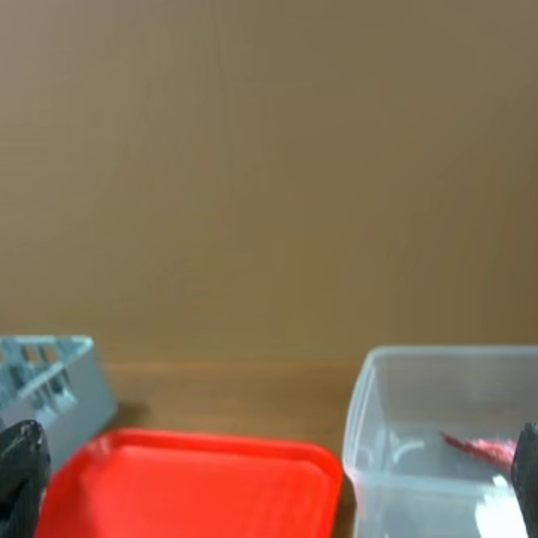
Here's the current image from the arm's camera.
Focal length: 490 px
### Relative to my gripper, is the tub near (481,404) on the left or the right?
right

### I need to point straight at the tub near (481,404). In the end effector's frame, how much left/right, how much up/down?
right by 19.0 centimeters; down by 23.9 centimeters

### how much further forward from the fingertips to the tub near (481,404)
29.6 centimeters

